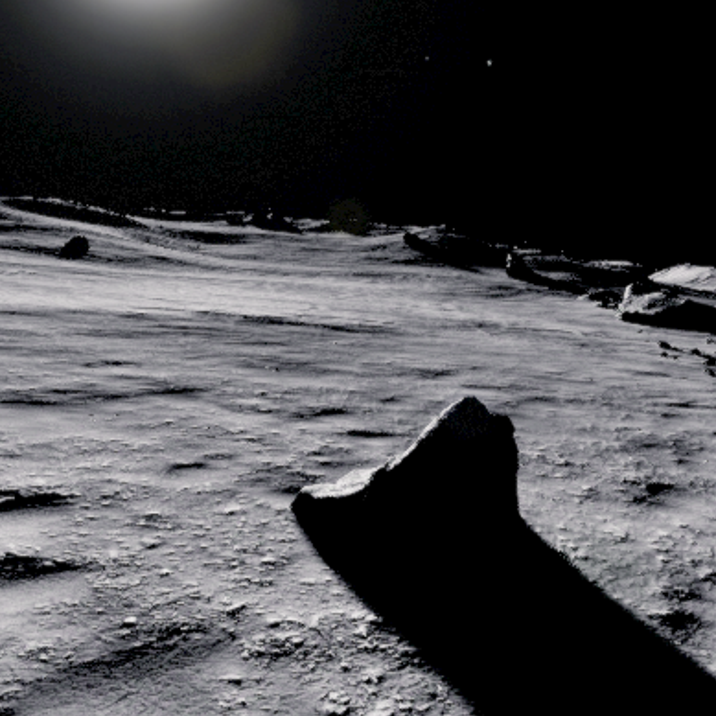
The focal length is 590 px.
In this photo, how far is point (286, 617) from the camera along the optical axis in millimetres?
3422

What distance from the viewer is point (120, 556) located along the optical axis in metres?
3.93

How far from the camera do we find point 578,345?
18.8 m

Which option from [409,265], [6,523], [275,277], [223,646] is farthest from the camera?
[409,265]

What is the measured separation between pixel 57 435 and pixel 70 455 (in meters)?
0.68

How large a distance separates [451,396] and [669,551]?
17.4ft

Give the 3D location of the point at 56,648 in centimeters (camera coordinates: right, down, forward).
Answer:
(-140, 135, 303)

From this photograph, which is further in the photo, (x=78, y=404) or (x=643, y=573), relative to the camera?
(x=78, y=404)

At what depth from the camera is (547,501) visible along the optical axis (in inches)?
218

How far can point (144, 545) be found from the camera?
4101 mm

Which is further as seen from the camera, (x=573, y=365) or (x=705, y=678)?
(x=573, y=365)

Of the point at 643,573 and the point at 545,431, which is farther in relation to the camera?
the point at 545,431

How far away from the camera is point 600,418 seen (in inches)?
359

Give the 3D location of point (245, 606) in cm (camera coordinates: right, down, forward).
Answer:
(-61, 137, 350)

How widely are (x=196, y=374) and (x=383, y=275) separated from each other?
173 ft

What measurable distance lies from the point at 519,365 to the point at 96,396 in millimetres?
9199

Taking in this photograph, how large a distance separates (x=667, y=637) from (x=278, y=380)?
7.30 m

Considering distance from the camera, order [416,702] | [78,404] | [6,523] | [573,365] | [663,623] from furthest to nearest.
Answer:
[573,365], [78,404], [6,523], [663,623], [416,702]

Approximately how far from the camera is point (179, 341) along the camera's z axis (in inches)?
509

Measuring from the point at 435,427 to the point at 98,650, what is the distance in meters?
2.25

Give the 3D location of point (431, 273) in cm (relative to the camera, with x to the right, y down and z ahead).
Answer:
(854, -983, 6603)

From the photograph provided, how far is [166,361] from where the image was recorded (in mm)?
10667

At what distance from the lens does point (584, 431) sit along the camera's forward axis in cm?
830
